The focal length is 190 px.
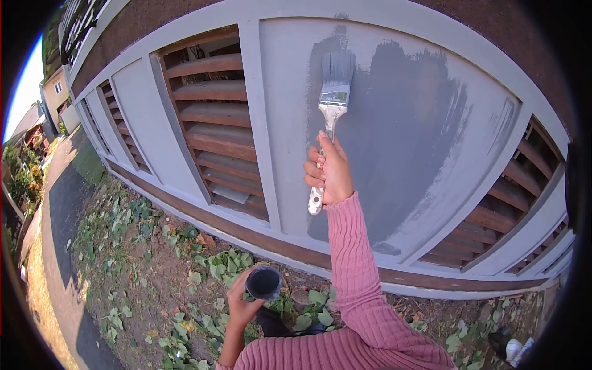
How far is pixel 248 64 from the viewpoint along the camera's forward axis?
33.1 cm

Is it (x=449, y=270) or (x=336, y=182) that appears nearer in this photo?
(x=336, y=182)

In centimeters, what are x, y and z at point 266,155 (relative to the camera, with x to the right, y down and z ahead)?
(-6.6, -8.3, 50.7)

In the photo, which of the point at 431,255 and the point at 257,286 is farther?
the point at 431,255

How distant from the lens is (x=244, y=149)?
0.607m

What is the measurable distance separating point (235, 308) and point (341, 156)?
1.104 feet

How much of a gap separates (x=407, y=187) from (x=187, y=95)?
2.296 feet

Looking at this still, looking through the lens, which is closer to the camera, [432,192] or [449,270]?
[432,192]

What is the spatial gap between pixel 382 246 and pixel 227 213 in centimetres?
74.2

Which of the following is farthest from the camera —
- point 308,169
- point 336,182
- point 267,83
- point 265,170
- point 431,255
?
point 431,255

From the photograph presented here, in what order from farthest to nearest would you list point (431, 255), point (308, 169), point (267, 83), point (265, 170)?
point (431, 255) > point (265, 170) > point (267, 83) > point (308, 169)

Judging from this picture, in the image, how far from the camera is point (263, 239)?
1.052m

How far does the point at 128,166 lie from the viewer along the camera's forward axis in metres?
1.186

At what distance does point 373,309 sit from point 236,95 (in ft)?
1.889

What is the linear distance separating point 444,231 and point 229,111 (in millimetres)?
810

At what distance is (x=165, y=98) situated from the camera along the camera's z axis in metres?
0.501

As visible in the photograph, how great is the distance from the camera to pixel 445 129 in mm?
276

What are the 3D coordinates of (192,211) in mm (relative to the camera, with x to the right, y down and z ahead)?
(-724, 184, 1258)

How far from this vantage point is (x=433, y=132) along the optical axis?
0.295 m

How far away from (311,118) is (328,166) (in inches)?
7.11

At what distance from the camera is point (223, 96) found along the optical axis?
465mm

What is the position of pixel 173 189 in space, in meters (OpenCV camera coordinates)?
(-0.729, 0.019, 1.019)

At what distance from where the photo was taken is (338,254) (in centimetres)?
28.9
